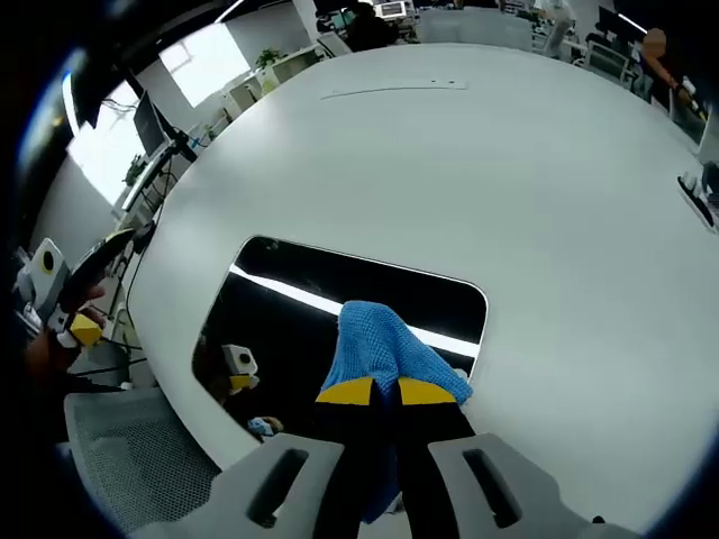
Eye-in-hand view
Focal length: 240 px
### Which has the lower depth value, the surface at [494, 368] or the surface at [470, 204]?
surface at [494, 368]

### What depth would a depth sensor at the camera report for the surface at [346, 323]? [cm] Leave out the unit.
13.5

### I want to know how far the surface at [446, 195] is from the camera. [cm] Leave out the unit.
18.9

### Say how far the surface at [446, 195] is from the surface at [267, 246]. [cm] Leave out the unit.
17.1

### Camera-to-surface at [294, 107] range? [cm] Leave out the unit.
40.6

